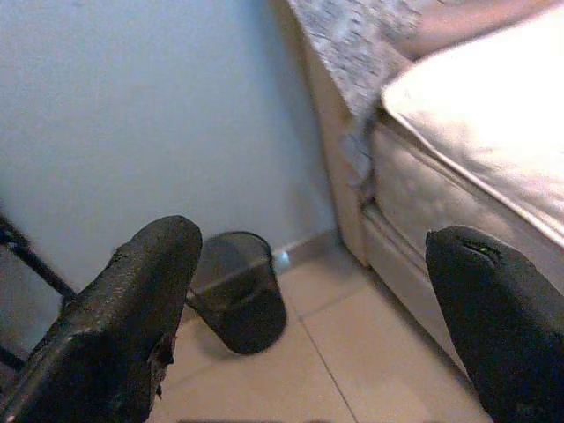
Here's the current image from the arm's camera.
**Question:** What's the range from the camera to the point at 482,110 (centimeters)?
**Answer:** 53.9 cm

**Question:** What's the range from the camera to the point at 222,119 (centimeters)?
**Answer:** 83.3 cm

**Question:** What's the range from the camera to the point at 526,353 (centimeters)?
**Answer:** 6.3 cm

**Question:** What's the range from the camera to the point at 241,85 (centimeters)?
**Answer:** 81.6 cm

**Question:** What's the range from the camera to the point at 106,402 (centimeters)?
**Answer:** 6.0 cm

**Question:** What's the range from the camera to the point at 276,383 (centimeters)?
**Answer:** 87.6 cm

